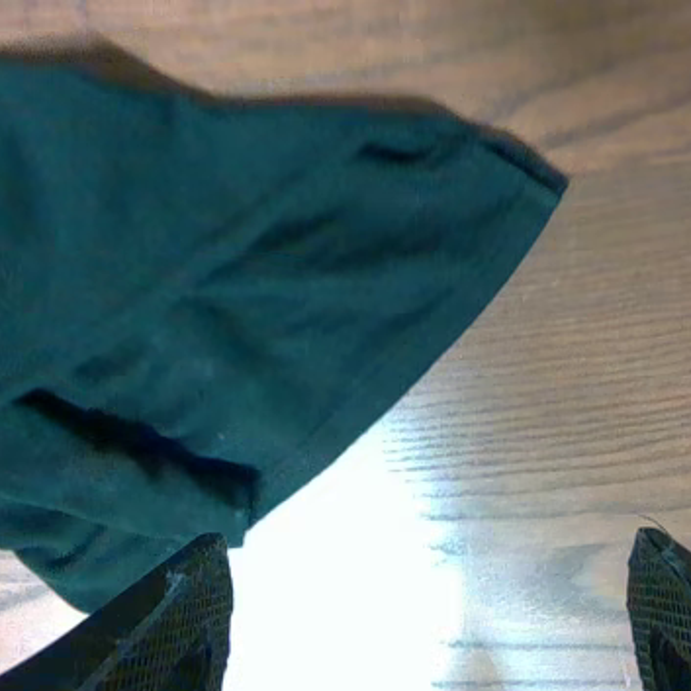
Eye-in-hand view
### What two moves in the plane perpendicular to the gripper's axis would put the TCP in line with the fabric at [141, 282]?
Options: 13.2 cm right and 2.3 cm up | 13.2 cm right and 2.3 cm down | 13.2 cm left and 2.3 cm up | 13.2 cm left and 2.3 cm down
13.2 cm left and 2.3 cm down

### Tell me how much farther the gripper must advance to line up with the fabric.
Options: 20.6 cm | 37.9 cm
20.6 cm

